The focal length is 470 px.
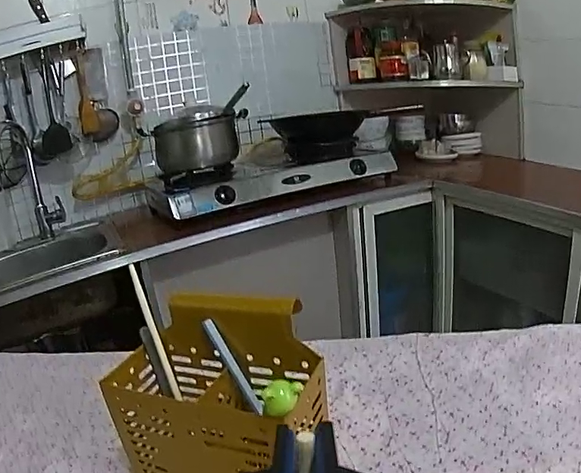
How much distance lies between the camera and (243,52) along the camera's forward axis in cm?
167.2

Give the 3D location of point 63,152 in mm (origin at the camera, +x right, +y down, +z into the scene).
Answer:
(-699, -283, 1319)

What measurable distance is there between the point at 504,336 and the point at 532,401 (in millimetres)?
135

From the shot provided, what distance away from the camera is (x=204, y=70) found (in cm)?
161.6

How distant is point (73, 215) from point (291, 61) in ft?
3.277

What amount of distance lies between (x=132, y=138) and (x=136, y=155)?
6.2cm

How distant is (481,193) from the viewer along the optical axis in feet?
4.162

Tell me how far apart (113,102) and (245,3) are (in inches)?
24.47

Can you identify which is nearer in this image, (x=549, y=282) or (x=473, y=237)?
(x=549, y=282)

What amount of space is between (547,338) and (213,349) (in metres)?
0.413

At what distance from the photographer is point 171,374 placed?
365mm

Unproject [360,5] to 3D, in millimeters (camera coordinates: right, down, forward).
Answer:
(263, -914, 1663)

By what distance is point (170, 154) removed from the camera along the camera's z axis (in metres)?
1.283

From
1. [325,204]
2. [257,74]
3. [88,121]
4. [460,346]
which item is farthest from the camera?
[257,74]

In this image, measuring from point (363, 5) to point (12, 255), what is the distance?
1.507 metres

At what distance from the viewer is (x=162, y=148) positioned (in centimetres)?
128.5

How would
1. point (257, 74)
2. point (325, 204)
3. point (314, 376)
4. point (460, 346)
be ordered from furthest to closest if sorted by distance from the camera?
point (257, 74), point (325, 204), point (460, 346), point (314, 376)

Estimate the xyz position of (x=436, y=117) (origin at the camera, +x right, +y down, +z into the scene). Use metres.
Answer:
(0.625, -0.534, 1.928)

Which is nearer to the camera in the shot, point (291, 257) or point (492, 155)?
point (291, 257)

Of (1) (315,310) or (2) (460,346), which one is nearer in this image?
(2) (460,346)

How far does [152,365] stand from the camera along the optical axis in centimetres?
36.4

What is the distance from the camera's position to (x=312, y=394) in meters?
0.302

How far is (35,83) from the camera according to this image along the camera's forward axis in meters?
1.285
